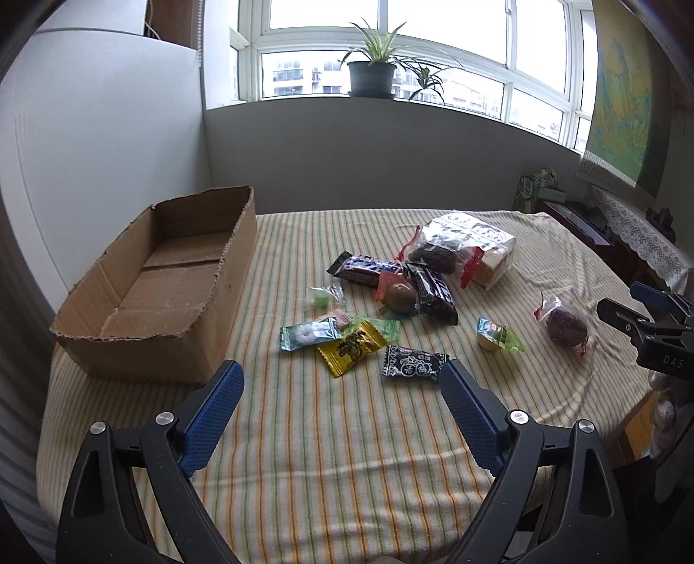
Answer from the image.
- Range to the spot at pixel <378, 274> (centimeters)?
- 25.6 cm.
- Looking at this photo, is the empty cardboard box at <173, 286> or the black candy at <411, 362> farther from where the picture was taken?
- The empty cardboard box.
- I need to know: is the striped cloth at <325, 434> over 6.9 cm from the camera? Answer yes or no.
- Yes.
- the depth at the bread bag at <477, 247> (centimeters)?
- 25.9 cm.
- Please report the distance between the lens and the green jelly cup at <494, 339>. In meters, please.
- 0.188 m.
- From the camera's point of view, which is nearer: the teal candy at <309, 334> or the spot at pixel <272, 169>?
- The teal candy at <309, 334>.
